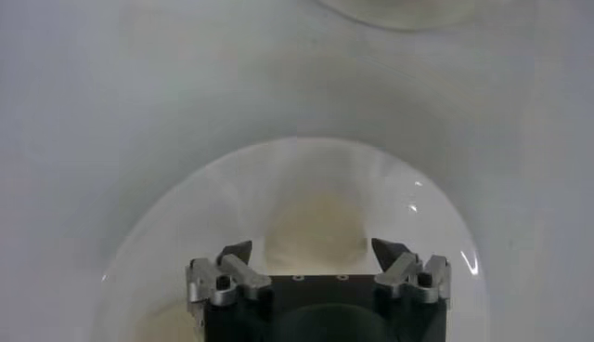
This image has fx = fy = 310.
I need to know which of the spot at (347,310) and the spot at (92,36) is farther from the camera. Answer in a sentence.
The spot at (92,36) is the farther one.
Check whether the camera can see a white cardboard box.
no
